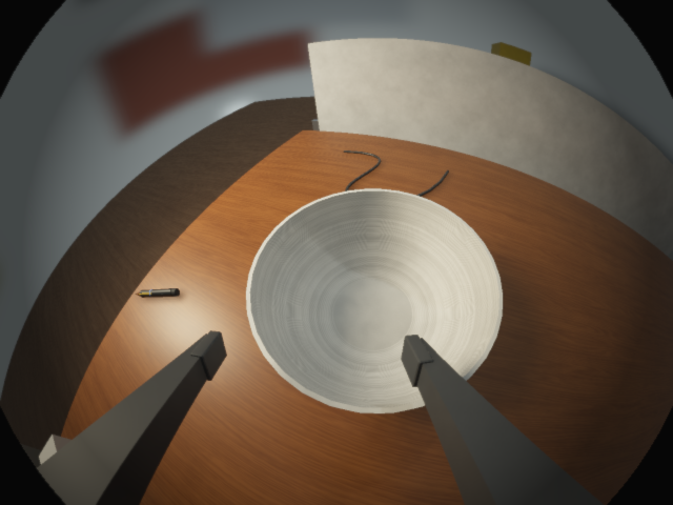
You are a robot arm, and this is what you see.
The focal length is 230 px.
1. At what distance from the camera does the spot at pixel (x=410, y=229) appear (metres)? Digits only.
0.221
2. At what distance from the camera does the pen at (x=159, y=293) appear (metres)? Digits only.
0.233
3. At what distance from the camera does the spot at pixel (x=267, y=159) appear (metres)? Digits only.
0.443
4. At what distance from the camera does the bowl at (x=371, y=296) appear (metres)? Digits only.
0.219
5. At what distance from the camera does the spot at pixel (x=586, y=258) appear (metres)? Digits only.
0.211
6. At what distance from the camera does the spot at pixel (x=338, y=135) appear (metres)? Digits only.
0.493
